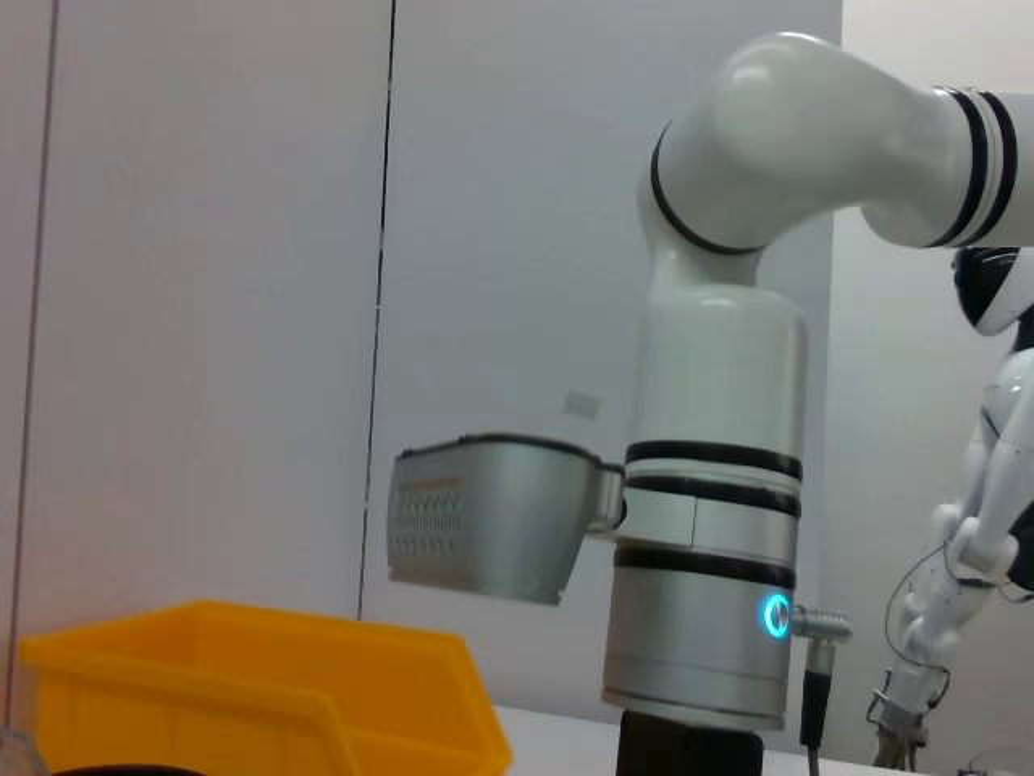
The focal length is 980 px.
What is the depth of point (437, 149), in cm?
88.7
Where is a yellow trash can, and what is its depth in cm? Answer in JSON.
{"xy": [210, 687], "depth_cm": 45.4}
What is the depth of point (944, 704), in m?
2.181
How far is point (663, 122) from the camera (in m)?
0.841
